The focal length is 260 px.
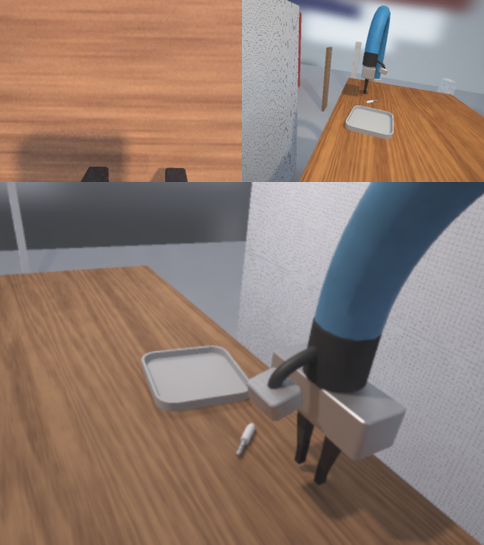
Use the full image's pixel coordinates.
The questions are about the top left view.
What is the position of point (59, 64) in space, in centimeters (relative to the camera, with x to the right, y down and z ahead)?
(-3.0, -1.2, 13.4)

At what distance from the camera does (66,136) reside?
14.0 centimetres

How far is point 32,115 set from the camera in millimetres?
141

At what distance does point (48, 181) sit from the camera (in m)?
0.15

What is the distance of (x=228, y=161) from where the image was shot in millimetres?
130

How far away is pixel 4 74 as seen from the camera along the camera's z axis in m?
0.14

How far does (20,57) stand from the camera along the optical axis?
0.14 m

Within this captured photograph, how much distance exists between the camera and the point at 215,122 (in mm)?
128

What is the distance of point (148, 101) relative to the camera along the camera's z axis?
0.428 feet

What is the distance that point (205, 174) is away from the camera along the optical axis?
0.13m

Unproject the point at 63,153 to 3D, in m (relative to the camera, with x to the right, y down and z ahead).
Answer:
(-0.031, 0.034, 0.142)
